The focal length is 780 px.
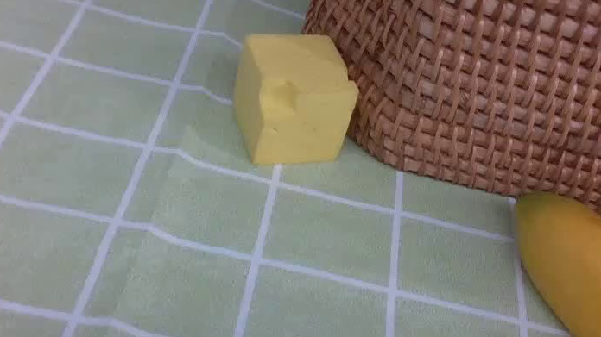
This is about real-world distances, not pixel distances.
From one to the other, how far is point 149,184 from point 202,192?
1.8 cm

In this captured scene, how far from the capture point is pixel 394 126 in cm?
29.0

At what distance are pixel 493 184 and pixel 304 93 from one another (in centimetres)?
8.7

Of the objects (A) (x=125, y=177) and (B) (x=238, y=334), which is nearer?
(B) (x=238, y=334)

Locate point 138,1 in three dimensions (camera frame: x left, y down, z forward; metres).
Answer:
(0.070, -0.072, 0.349)

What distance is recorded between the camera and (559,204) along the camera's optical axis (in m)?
0.274

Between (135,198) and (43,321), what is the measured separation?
56 millimetres

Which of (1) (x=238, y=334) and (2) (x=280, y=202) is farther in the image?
(2) (x=280, y=202)

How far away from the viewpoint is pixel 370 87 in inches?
11.41

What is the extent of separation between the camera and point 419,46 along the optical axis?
0.881 ft

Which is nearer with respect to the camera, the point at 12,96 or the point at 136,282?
the point at 136,282

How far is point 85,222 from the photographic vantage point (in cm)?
25.1

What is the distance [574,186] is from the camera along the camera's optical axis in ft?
0.981

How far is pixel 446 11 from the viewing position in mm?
259

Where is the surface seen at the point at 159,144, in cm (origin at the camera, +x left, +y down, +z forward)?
(5.1, -0.8, 28.5)

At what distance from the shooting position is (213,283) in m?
0.244

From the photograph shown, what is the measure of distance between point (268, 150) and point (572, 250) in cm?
11.2

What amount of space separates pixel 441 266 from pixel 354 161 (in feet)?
0.187

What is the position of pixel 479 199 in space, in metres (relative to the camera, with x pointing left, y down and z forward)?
(-0.070, 0.012, 0.304)

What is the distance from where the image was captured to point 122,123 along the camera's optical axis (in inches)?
11.39

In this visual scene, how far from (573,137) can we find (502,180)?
0.032 metres
